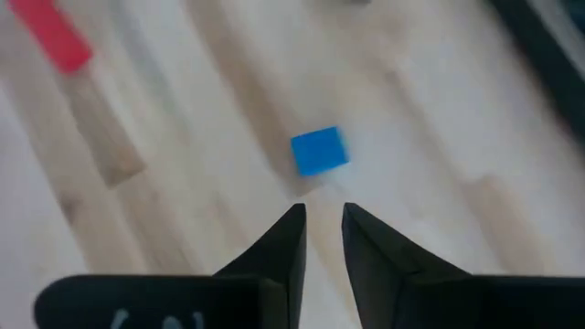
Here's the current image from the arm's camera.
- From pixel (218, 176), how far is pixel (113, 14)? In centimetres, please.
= 17
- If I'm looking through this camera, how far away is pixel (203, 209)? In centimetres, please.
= 24
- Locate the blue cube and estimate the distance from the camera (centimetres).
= (318, 150), 24cm
